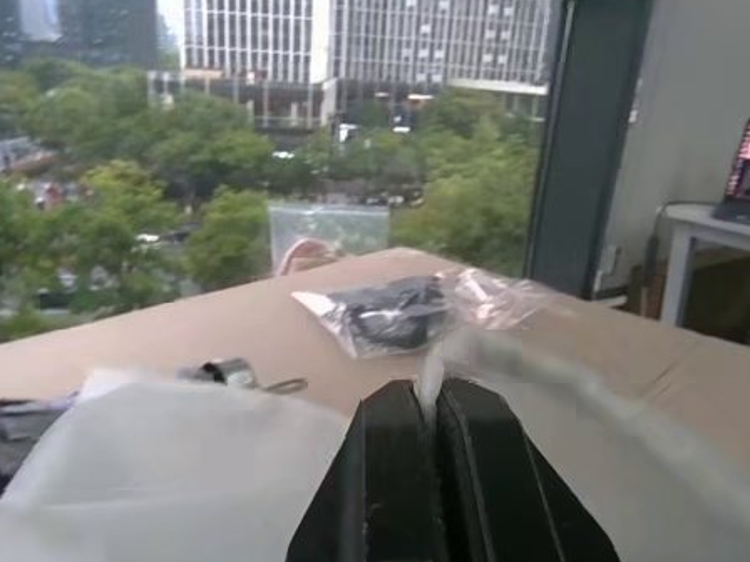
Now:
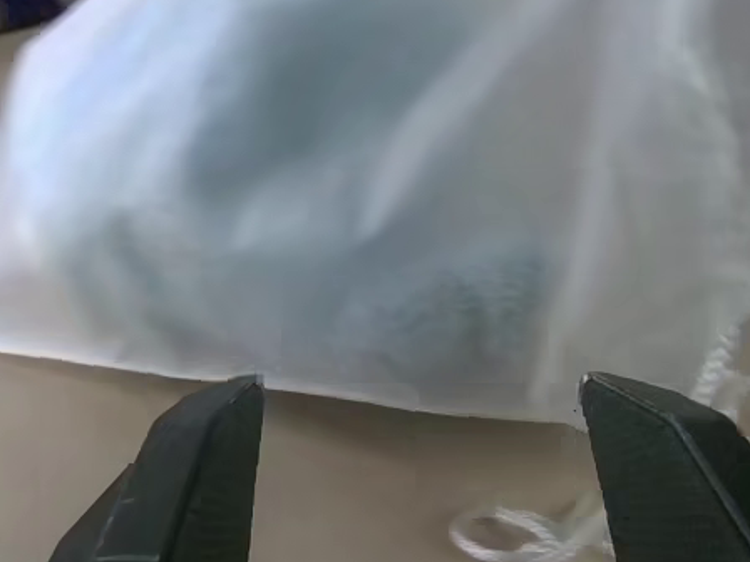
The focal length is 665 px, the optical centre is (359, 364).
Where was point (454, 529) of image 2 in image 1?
out of view
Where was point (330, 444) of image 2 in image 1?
out of view
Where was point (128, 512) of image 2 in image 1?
on the gripper
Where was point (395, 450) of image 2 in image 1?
out of view
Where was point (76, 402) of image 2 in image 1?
out of view
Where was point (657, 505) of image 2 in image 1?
on the gripper
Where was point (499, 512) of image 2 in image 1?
out of view
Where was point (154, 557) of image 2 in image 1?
on the gripper
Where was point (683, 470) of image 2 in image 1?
on the gripper
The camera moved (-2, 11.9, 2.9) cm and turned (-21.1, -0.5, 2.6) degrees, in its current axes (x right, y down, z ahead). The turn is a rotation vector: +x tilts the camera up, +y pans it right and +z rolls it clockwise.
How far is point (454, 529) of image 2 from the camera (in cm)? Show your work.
Same point in image 1: out of view, so can't triangulate
Estimated depth ≈ 13.0 cm
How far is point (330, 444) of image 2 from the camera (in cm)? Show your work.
Same point in image 1: out of view, so can't triangulate
Estimated depth ≈ 14.2 cm
